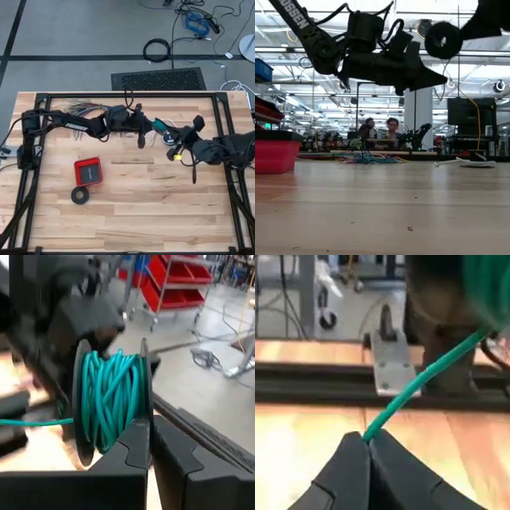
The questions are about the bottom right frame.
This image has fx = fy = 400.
Input: I wonder if point 495,396 is further away from the camera than point 309,303.
Output: nope
Input: Q: distance between point 334,327 and point 264,283? In cm, please. A rough figure will do. Spell it out.
Output: seventy-three centimetres
Input: Figure out whether point 264,283 or point 289,472 is nearer the camera.
Output: point 289,472
Input: I'm trying to figure out how much farther back point 349,316 is than point 365,494. Any idea? In cm, please. A rough figure will do. Spell it out.
Output: two hundred ninety-one centimetres
Input: Work out how far point 334,327 is from the camera's viewpoint. In cm, please. A rough figure will do. Spell it out.
Output: two hundred seventy-three centimetres
